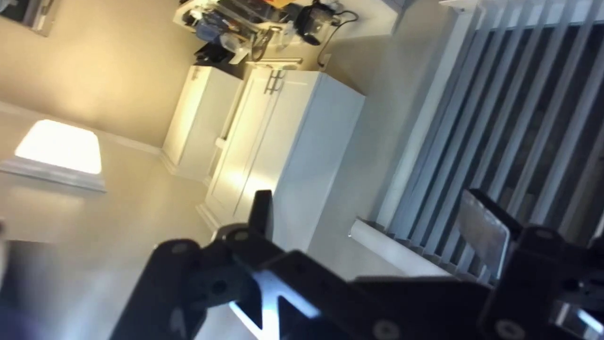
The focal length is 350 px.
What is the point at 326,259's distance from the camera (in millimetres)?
1946

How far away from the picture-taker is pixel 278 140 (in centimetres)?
200.7

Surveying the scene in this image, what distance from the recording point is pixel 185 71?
3909 mm

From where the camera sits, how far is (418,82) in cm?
173.3

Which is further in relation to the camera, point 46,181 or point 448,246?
point 46,181

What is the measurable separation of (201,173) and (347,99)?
2236 mm

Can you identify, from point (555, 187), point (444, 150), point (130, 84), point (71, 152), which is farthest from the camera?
point (130, 84)

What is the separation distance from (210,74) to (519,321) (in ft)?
11.948

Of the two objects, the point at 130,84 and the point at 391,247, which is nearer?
the point at 391,247

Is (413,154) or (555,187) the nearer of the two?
(555,187)

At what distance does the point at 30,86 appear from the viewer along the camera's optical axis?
3.329 meters

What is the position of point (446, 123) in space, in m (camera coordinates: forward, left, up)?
(1.573, -0.648, 0.219)

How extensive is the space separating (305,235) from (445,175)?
895mm

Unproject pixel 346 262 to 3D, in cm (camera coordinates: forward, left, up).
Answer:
(182.5, -22.5, -48.3)

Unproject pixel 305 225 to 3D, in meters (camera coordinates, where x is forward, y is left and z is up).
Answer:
(2.043, -0.007, -0.323)

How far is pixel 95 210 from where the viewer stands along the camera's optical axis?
1.879m

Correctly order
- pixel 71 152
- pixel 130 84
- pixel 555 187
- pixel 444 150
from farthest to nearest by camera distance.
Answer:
pixel 130 84 > pixel 71 152 > pixel 444 150 > pixel 555 187

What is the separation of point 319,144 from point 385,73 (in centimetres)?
54.8

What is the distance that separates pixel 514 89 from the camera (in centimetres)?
136.2

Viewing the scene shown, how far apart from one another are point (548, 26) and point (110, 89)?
12.458 ft

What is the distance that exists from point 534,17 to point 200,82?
9.778 ft

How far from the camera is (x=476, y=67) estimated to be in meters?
1.531

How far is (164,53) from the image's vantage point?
3.753 metres
